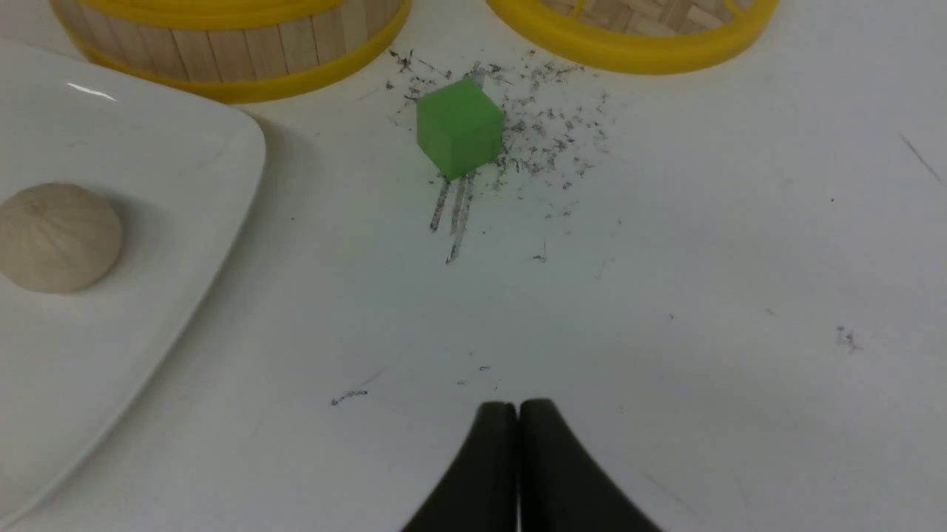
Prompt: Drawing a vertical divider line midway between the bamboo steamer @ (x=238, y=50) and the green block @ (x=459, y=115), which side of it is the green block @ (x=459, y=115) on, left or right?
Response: right

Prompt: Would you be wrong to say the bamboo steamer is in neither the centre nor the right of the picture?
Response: no

